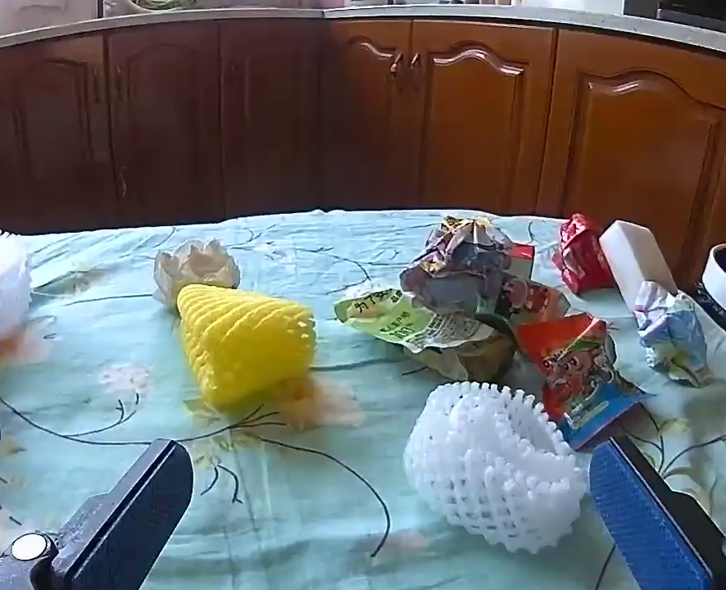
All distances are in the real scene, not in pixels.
> If I drew a straight line from the spot at pixel column 204, row 372 to the spot at pixel column 593, row 390, how long would it be?
It comes to 22.3 centimetres.
> Estimate how far from the lens the spot at pixel column 43, row 45 is.
106.9 centimetres from the camera.
> Is the distance from the camera to the spot at pixel column 326, row 549 smaller than the distance from the camera to the spot at pixel column 204, row 372? Answer yes or no.
Yes
> What's nearer the camera in this picture, the spot at pixel column 593, row 390 or the spot at pixel column 326, row 156?
It looks like the spot at pixel column 593, row 390 is nearer.
> Can you tell how far the spot at pixel column 132, row 56 is from the camera?
Close to 124.0 centimetres.
> dist the spot at pixel column 442, row 190 to the spot at pixel column 326, row 156?
Estimated: 56.8 centimetres.
> What's the range from the camera to the spot at pixel column 442, row 190?
129.8 centimetres, roughly.
